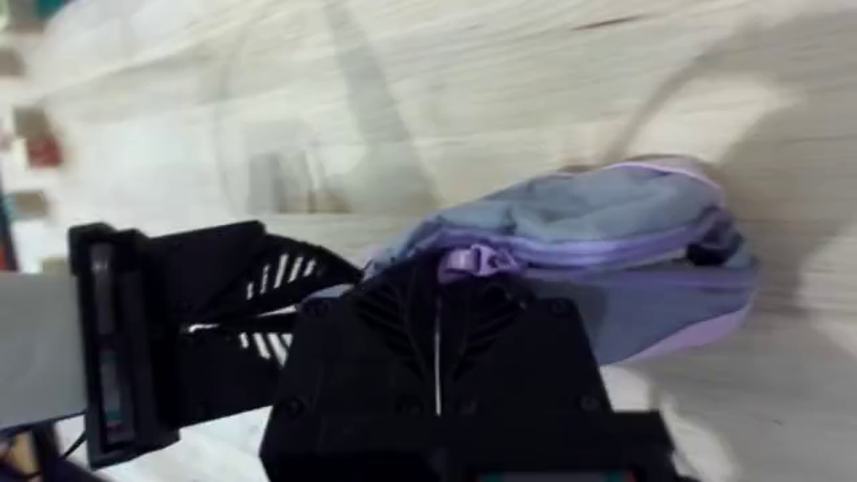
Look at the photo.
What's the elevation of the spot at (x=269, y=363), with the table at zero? approx. 11.5 cm
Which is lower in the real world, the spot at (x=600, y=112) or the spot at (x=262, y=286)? the spot at (x=600, y=112)
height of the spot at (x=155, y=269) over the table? approx. 13.6 cm
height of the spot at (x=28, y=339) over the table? approx. 18.9 cm
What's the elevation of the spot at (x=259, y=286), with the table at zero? approx. 10.3 cm
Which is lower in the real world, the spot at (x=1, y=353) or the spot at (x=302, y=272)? the spot at (x=302, y=272)
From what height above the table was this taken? approx. 25.3 cm
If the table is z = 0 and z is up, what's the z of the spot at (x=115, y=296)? approx. 15.5 cm
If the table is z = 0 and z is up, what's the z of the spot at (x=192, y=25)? approx. 0.0 cm
